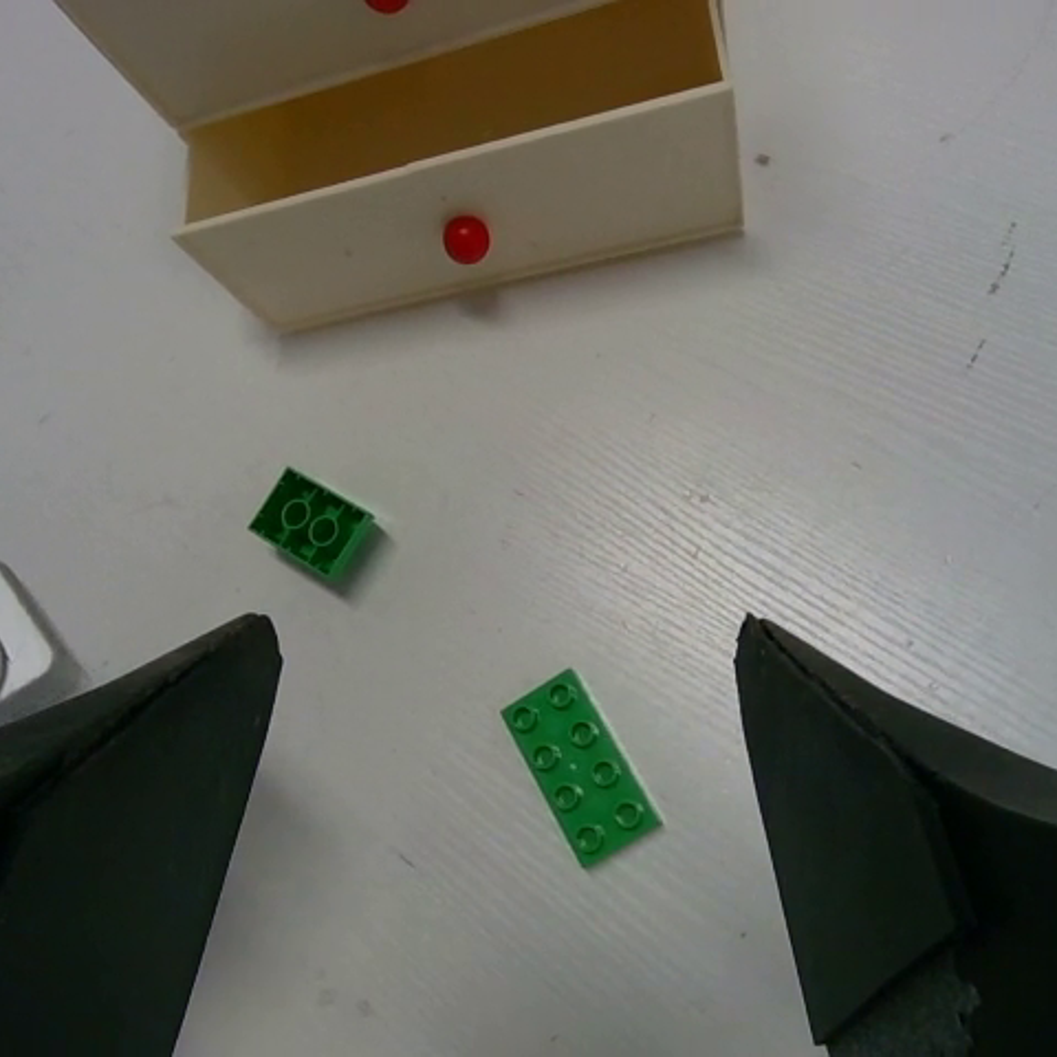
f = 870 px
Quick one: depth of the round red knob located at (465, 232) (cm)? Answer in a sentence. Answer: The round red knob located at (465, 232) lies at roughly 34.7 cm from the camera.
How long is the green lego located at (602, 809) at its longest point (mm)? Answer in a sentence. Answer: The length of the green lego located at (602, 809) is about 63 mm.
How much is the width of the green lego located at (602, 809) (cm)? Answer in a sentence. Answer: The breadth of the green lego located at (602, 809) is about 3.1 cm.
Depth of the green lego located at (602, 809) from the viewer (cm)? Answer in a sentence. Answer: The green lego located at (602, 809) lies at roughly 30.5 cm from the camera.
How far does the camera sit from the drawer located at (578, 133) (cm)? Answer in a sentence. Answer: The z-distance from the camera to the drawer located at (578, 133) is 30.6 cm.
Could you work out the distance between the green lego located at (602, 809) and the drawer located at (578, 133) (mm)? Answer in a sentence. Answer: The Euclidean distance from the green lego located at (602, 809) to the drawer located at (578, 133) measures 241 mm.
